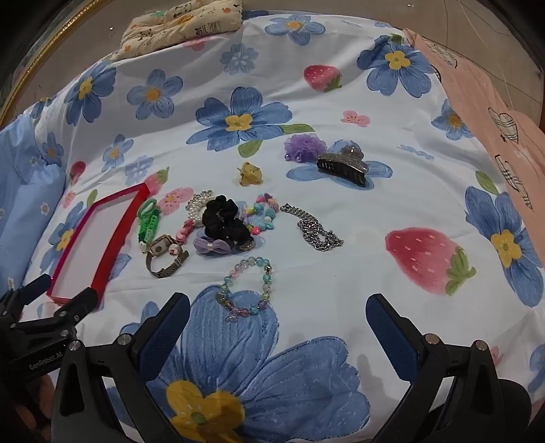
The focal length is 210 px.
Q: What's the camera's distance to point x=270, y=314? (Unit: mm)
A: 184
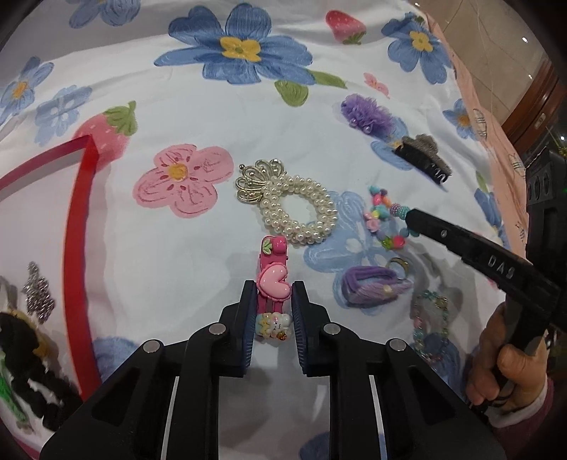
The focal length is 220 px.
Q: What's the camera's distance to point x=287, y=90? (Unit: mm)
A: 246
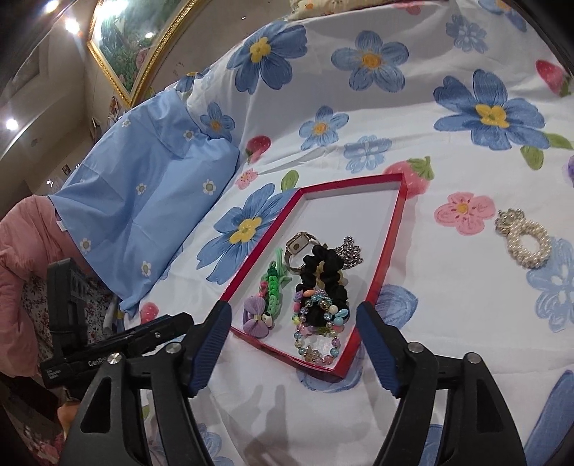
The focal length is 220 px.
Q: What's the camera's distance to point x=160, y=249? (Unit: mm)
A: 551
